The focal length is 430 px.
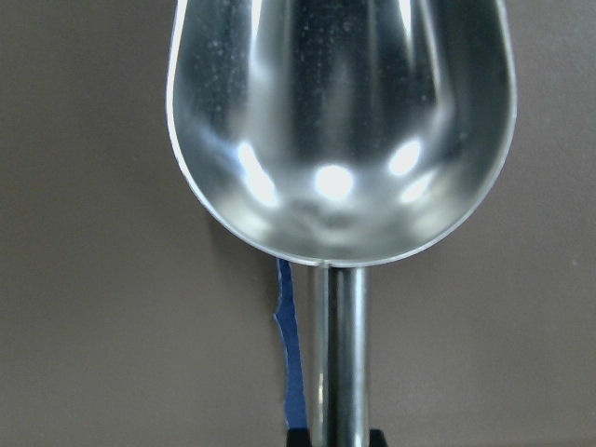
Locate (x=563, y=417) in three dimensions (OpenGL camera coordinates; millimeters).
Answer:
(118, -87, -191)

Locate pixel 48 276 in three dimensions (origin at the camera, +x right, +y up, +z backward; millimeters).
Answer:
(-112, -24, -193)

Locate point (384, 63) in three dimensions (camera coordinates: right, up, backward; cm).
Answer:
(2.8, 5.1, -14.0)

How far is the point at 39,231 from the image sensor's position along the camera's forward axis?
0.619 ft

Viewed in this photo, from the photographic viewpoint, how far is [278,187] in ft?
0.45

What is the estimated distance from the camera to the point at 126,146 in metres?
0.18

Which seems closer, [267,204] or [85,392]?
[267,204]

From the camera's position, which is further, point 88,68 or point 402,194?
point 88,68

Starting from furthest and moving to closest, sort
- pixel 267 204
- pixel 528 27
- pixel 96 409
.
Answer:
pixel 96 409 → pixel 528 27 → pixel 267 204

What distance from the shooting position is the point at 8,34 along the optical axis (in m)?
0.17

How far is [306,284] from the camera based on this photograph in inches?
7.30

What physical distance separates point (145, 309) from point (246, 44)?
122mm

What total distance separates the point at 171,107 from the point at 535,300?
0.533ft

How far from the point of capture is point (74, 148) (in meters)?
0.18

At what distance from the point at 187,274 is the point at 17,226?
0.08m

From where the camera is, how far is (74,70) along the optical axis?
175 millimetres

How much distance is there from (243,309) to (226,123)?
3.48 inches

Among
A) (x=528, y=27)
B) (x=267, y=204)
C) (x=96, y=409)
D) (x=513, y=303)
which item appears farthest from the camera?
(x=96, y=409)

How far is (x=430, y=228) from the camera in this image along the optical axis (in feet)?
0.43

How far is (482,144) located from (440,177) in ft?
0.05

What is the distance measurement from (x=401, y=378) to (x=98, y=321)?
139 millimetres

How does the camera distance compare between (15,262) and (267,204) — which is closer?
(267,204)

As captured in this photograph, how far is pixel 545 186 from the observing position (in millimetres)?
173
